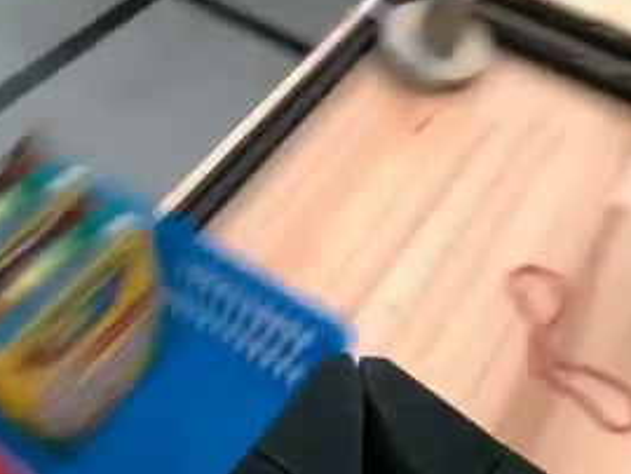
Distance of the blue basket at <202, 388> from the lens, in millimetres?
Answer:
337 millimetres
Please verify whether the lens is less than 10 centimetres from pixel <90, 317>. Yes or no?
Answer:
No
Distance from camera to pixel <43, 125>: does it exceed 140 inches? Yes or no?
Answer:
No
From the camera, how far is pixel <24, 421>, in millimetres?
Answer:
276 millimetres
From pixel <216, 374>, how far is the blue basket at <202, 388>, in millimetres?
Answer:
9 millimetres
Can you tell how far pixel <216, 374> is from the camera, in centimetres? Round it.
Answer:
34 centimetres
